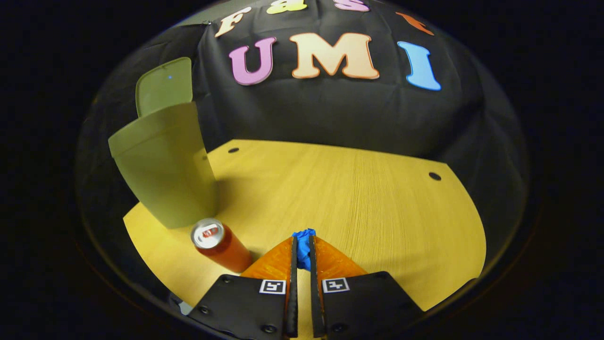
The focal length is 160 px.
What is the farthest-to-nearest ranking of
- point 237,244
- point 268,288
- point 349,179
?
point 349,179 > point 237,244 > point 268,288

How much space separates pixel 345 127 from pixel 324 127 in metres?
0.084

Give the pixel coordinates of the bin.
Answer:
[165,165]

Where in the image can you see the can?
[222,243]

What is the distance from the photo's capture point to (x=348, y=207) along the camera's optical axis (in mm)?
301

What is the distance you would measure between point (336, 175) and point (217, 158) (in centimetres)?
45.5

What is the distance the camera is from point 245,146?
2.087ft

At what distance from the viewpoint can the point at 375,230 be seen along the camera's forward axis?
24.4cm

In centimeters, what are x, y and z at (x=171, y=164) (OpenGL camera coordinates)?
(-20.0, 3.6, -18.4)

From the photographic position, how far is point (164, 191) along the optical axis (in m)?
0.195

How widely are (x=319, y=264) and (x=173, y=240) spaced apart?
1.057 feet

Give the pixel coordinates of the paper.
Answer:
(303,241)

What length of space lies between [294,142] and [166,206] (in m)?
0.569

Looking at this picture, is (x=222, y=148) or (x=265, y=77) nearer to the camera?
(x=265, y=77)

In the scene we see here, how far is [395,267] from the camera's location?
173 millimetres

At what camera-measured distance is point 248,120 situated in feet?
2.184

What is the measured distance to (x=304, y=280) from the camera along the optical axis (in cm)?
17.7

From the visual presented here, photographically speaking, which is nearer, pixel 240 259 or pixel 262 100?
pixel 240 259

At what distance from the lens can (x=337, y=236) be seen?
0.244 meters

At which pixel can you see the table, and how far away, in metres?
(354, 198), 0.322 metres

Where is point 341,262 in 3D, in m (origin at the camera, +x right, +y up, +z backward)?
(0.032, -0.063, -0.095)
